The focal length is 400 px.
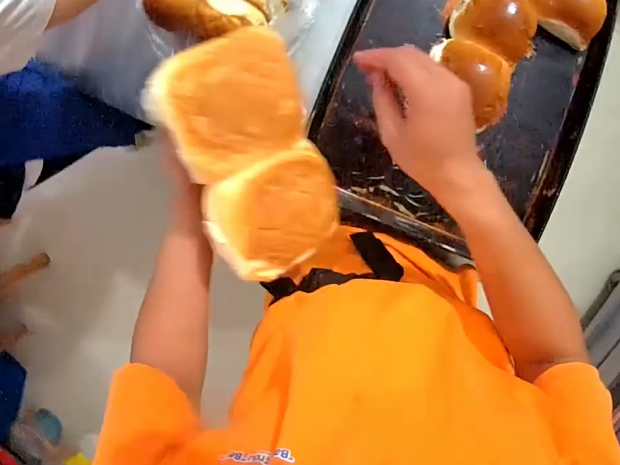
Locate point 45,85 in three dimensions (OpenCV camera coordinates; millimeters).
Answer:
(-533, -288, 629)

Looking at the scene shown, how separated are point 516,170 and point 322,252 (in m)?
0.341

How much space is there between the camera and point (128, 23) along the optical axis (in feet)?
2.125

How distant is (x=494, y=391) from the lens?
0.310 metres

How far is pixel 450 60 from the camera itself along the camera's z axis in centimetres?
49.7

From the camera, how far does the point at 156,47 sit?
0.561m

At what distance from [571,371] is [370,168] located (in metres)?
0.409

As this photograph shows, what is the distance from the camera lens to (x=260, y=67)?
31.8cm

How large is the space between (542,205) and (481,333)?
286 mm

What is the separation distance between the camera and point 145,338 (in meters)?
0.438

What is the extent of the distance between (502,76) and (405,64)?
0.916 ft

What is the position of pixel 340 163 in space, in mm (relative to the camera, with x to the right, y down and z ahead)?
(47, -108, 613)

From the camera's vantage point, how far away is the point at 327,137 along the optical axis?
600mm

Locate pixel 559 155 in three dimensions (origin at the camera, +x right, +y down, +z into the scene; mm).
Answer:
(403, -126, 547)

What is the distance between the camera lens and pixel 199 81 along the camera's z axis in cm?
29.0

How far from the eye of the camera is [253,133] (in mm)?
331
